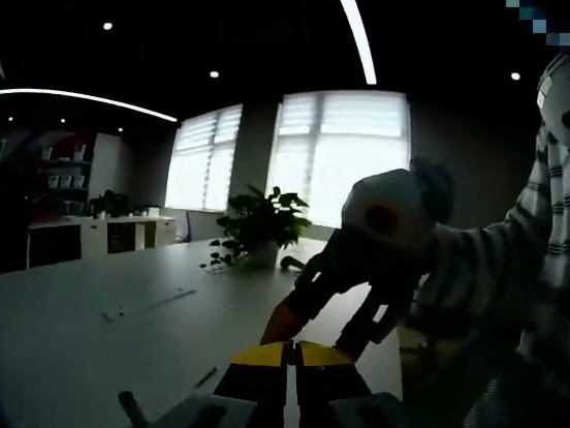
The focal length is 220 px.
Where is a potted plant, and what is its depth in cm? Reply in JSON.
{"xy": [262, 225], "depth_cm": 91.9}
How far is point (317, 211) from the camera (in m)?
2.616
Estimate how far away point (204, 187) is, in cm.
342.2
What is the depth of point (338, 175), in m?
2.459
